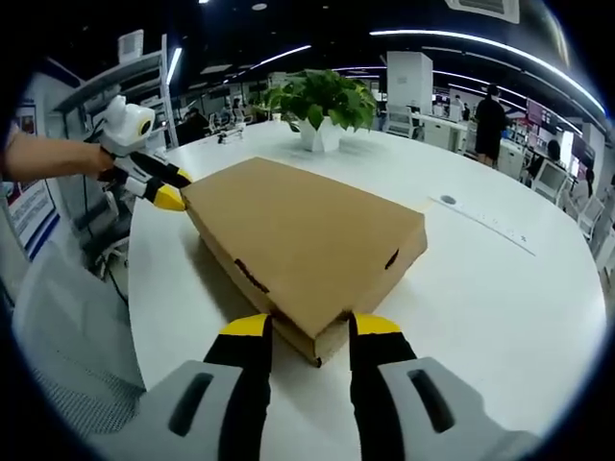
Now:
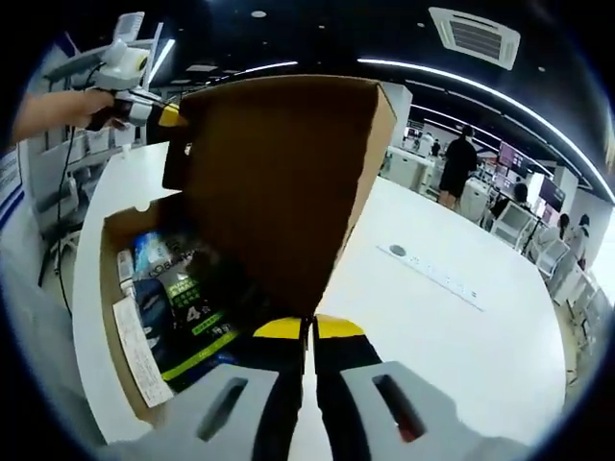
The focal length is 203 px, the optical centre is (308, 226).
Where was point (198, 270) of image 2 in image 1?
moved
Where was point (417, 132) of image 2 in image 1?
[444, 98]
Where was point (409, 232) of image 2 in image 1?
[455, 185]
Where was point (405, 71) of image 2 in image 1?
[420, 38]
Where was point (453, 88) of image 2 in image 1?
[469, 49]
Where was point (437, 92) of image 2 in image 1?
[455, 55]
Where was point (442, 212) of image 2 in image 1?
[482, 169]
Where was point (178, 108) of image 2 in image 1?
moved
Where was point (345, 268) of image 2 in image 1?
hidden
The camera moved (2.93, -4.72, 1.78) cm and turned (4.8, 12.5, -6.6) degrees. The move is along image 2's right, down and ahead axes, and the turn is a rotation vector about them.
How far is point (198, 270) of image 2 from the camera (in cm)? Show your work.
Same point in image 1: it moved, so can't triangulate
Estimated depth ~ 19.8 cm
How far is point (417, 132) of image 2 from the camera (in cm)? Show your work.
Same point in image 1: (444, 98)
Lens distortion: too large to triangulate
Estimated depth ~ 501.9 cm
